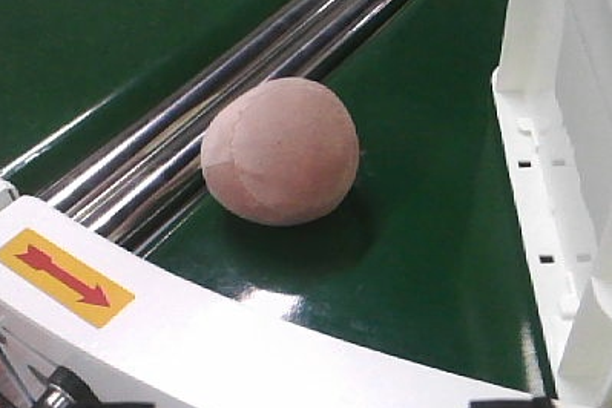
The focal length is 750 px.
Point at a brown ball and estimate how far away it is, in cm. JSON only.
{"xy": [281, 146], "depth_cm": 41.3}
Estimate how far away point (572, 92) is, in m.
0.405
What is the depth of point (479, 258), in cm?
42.3
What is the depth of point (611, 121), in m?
0.326
